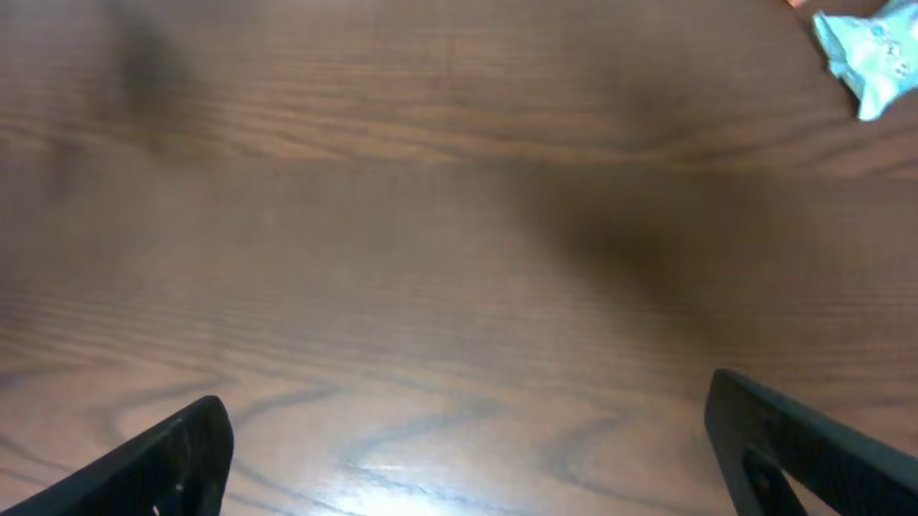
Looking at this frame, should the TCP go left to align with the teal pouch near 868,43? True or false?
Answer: false
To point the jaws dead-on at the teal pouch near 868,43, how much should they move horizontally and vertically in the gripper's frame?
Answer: right by 28.5 cm, then up by 7.2 cm
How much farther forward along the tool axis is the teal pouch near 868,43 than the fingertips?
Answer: approximately 28.3 cm
